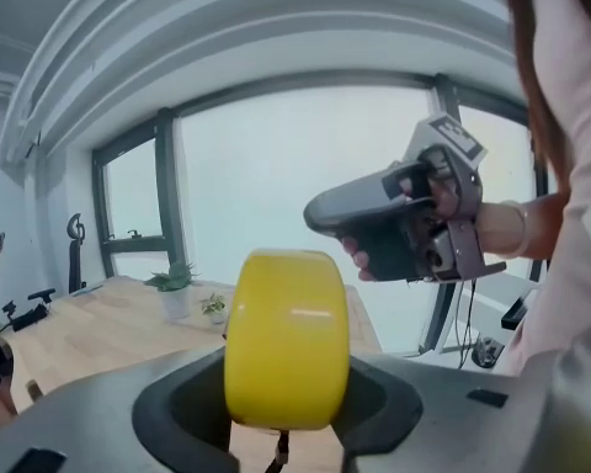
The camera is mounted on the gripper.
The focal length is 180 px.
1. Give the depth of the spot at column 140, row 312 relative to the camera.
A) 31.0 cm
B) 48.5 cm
B
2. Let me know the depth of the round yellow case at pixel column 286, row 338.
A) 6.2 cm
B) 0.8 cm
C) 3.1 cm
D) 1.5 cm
A
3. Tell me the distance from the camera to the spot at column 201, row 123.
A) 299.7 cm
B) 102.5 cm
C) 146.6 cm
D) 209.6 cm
B
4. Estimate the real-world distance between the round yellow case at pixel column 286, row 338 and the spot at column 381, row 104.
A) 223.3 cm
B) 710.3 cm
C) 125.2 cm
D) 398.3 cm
C
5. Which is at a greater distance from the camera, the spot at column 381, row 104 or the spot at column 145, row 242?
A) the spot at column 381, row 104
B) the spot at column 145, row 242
B
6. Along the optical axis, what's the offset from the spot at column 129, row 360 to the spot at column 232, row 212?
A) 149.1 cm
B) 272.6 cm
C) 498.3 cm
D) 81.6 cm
D
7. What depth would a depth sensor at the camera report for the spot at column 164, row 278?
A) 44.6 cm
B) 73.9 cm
A
